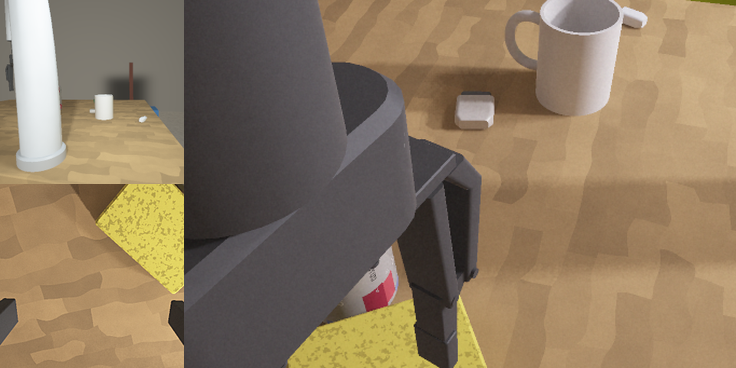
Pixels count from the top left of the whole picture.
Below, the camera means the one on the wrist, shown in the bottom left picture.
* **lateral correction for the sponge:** right
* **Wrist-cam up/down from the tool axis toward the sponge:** up
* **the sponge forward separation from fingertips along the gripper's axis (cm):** 6.3
